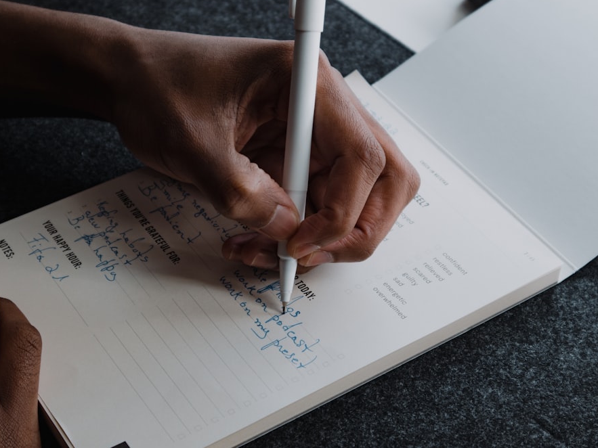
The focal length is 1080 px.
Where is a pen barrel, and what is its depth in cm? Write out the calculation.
Location: (301, 115)
Endpoints: (300, 215), (307, 31)
Span in the image = sqrt((307 - 300)^2 + (215 - 31)^2) = 184 px
Physical span: about 7.2 cm
Distance = focal length * physical span / span in the image = 1080 * 7.2 / 184 = 42.3 cm
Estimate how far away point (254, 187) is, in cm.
41.8
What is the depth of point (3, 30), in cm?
48.9
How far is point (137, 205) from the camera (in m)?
0.477
